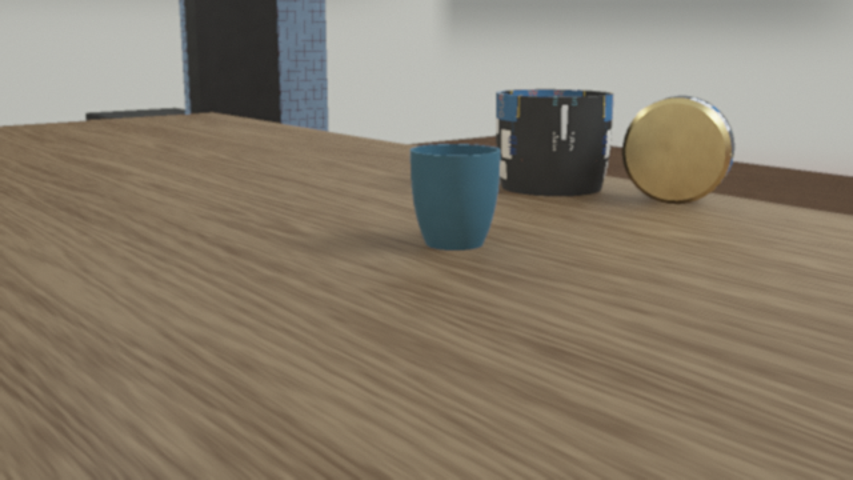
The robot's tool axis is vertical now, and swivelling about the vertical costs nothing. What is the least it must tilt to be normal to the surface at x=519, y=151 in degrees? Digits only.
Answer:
86
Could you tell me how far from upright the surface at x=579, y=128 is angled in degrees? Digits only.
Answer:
2
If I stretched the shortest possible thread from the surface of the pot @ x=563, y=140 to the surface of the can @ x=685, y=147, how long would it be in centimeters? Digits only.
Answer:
1.9
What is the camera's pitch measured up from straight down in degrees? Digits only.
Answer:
77
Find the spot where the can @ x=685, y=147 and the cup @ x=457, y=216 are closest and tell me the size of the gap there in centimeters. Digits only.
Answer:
17.8
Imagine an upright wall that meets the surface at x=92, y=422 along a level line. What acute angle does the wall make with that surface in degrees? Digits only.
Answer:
90
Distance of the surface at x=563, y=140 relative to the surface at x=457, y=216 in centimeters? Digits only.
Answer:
21.4
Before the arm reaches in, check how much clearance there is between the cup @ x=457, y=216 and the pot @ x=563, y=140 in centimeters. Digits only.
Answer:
15.5
